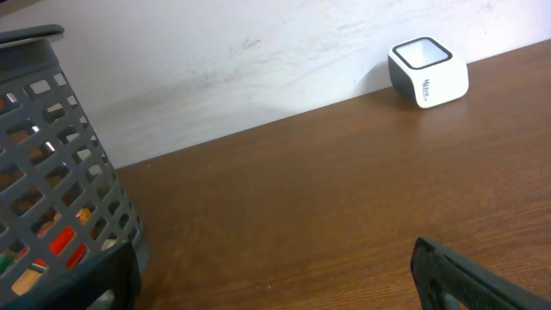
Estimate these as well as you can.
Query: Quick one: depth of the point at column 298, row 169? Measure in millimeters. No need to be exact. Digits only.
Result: 449
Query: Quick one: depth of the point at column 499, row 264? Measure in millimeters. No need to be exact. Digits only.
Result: 234
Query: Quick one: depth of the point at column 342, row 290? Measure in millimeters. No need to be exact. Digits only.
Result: 258
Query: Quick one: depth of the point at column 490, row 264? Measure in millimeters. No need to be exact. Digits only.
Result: 237
